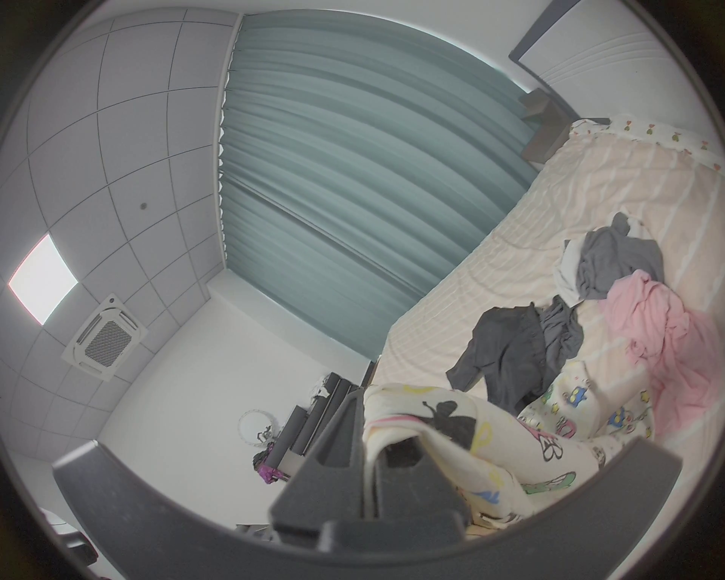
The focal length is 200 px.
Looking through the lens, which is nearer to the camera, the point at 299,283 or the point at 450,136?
the point at 450,136

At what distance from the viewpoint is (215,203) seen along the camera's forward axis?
6.497ft

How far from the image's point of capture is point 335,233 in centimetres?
171.6

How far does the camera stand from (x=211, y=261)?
2504 millimetres

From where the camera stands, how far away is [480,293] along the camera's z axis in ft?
2.556

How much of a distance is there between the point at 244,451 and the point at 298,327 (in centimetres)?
193.7

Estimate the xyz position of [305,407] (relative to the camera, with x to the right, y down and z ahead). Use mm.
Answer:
(-808, 1689, 2485)

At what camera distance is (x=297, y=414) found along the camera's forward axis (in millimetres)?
2133

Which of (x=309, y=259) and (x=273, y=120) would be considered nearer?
(x=273, y=120)

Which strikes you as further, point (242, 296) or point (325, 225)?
point (242, 296)

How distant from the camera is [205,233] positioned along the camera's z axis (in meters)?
2.103

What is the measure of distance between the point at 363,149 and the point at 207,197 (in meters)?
1.963

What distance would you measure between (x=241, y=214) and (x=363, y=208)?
1.533m

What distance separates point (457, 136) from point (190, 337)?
3.925 metres

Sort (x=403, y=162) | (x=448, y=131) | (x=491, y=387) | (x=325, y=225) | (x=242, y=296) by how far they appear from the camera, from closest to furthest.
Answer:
(x=491, y=387)
(x=448, y=131)
(x=403, y=162)
(x=325, y=225)
(x=242, y=296)

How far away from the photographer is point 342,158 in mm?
1265

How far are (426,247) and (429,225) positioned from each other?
0.177 meters

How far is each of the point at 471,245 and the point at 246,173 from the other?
2.172 metres

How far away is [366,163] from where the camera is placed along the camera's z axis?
48.77 inches

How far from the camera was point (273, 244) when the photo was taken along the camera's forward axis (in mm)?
2112

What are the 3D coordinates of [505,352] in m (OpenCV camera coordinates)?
(0.358, 0.157, 0.408)

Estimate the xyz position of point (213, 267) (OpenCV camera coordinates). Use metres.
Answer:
(-2.333, -0.344, 2.595)

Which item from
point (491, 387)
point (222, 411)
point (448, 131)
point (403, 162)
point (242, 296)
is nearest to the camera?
point (491, 387)
